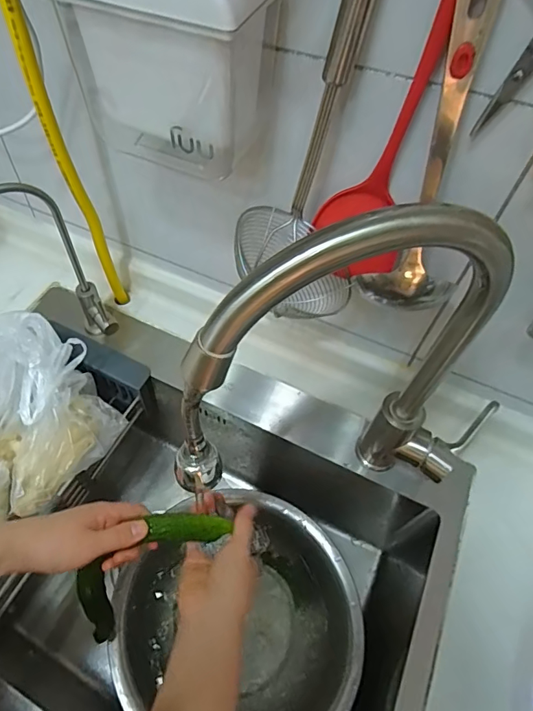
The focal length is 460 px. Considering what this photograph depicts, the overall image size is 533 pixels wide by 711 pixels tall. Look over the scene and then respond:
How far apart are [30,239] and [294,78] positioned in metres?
0.518

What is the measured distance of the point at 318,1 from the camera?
13.41 inches

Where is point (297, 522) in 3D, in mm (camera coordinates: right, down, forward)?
(37, 216, 617)

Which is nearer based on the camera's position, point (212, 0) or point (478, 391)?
point (212, 0)

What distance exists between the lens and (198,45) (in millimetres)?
301

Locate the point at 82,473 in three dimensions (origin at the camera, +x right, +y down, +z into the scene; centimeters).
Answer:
(-23.1, 14.6, 56.1)

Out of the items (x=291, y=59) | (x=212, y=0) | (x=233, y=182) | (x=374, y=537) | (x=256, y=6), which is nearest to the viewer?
(x=212, y=0)

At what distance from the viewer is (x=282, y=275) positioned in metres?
0.246

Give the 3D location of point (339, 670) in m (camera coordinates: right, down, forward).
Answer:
(0.078, 0.348, 0.536)

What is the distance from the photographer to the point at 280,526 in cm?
62.8

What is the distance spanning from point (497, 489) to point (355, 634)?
240 millimetres

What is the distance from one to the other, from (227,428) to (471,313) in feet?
1.237

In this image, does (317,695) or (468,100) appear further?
(317,695)

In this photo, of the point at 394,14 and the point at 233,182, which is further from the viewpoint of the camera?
the point at 233,182

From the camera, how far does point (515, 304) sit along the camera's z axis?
453 mm

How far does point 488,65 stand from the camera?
1.073 ft

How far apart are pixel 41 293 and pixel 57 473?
0.294 meters

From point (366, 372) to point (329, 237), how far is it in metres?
0.391

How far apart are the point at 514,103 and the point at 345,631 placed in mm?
553

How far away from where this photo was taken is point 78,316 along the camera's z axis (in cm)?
67.6

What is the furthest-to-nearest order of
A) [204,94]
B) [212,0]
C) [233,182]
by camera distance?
1. [233,182]
2. [204,94]
3. [212,0]

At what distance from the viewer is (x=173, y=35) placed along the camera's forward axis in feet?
0.989

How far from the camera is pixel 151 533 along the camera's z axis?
17.04 inches
